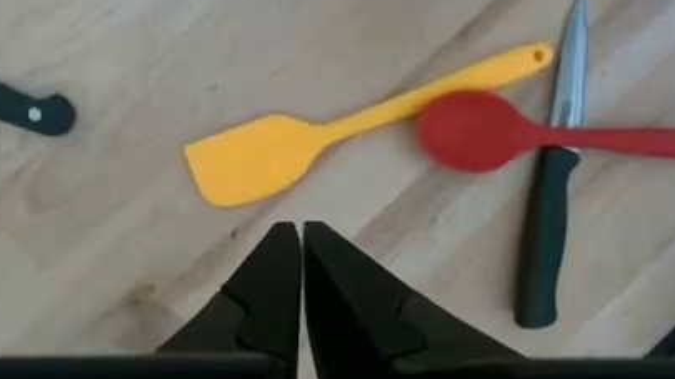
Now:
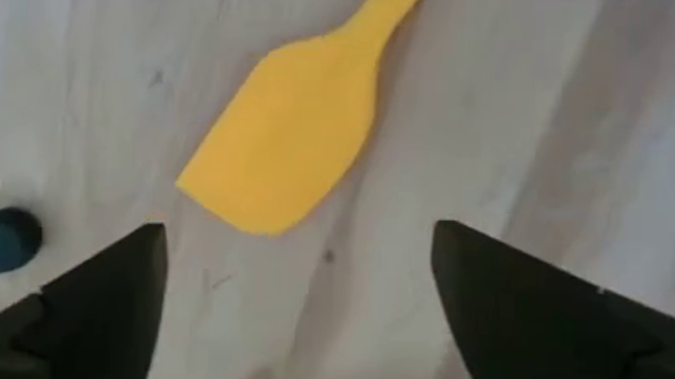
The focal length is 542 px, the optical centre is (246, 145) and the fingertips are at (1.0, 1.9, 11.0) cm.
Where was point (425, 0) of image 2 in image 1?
[352, 138]
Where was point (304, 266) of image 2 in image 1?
[217, 233]
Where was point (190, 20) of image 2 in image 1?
[250, 74]
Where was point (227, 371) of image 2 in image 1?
[123, 276]
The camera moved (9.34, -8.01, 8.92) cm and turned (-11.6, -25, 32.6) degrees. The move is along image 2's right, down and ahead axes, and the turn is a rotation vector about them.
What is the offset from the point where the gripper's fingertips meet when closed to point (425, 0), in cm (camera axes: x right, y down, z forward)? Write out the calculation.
In image 1: (352, 138)
Lens distortion: small
With the camera's turn undone = (352, 138) rotated by (11.6, 25, -32.6) degrees = (573, -130)
Disparity in x = 573 - 425 = 148 px
Pixels from centre = 573 - 246 = 327 px
Depth = (focal length * move right - pixels from centre * move ahead) / disparity = (542 * 9.34 - 327 * 8.92) / 148 = (5062.28 - 2916.84) / 148 = 2145.44 / 148 = 14.5 cm
Right of the camera = (x - centre x) * depth / focal length = (425 - 246) * 14.5 / 542 = 4.8 cm
Down from the camera = (y - centre y) * depth / focal length = (0 - 145) * 14.5 / 542 = -3.9 cm
From the fingertips = (right, down, depth) - fingertips = (4.8, -3.9, 14.5) - (1.0, 1.9, 11.0) = (3.8, -5.8, 3.5) cm
Between the fingers? no
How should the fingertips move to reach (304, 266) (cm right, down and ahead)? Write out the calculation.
In image 1: (217, 233)
Lens distortion: small
With the camera's turn undone = (217, 233) rotated by (11.6, 25, -32.6) degrees = (476, 61)
Disparity in y = 61 - 266 = -205 px
Pixels from centre = 61 - 145 = -84 px
Depth = (focal length * move down - pixels from centre * move ahead) / disparity = (542 * (-8.01) - (-84) * 8.92) / (-205) = (-4341.42 - (-749.28)) / (-205) = -3592.14 / (-205) = 17.5 cm
Right of the camera = (x - centre x) * depth / focal length = (304 - 246) * 17.5 / 542 = 1.9 cm
Down from the camera = (y - centre y) * depth / focal length = (266 - 145) * 17.5 / 542 = 3.9 cm
From the fingertips = (right, down, depth) - fingertips = (1.9, 3.9, 17.5) - (1.0, 1.9, 11.0) = (0.9, 2.0, 6.5) cm
Between the fingers? no
